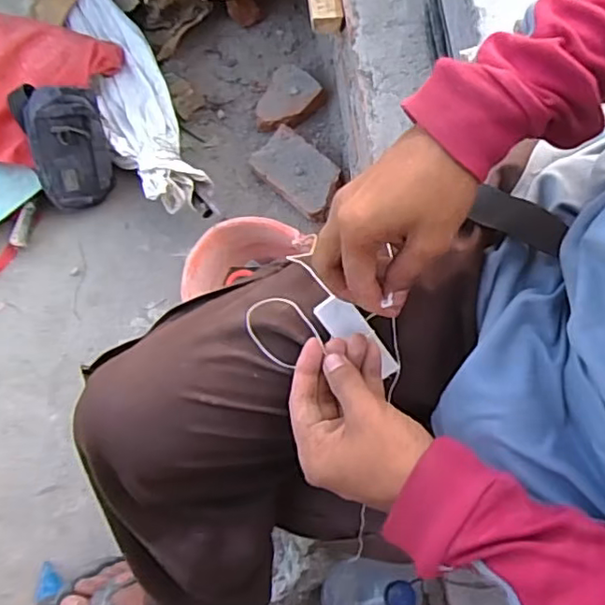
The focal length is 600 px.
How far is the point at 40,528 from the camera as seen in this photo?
1.104 m

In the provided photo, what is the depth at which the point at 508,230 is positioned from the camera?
38.1cm

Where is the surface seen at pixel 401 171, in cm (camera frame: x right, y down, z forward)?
(5.2, -6.9, 30.8)

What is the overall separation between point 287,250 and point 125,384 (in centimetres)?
66.4

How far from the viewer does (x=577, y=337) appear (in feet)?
1.049

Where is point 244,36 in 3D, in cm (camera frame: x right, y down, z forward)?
(-12.5, -58.0, 127.7)

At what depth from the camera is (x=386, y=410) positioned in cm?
34.0

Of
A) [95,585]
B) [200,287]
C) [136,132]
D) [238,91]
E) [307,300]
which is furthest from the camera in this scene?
[238,91]

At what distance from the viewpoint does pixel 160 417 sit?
0.401m

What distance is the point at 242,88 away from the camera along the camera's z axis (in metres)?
1.247

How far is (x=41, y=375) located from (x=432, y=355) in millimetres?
952

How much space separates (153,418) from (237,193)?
84.7 cm

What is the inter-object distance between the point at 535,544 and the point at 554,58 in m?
0.239

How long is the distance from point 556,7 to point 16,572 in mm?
1180

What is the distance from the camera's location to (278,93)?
3.858 feet

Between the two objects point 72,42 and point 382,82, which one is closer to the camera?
point 382,82

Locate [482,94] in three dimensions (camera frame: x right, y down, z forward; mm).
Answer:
(91, -106, 293)

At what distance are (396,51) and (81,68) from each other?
0.647 m

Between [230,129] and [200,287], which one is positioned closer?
[200,287]

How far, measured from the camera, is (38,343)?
1.180m

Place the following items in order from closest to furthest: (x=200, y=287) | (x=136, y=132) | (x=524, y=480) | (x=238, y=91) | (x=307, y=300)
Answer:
(x=524, y=480) < (x=307, y=300) < (x=200, y=287) < (x=136, y=132) < (x=238, y=91)

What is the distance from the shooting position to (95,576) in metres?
0.774

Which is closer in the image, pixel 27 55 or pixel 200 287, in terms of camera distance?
pixel 200 287
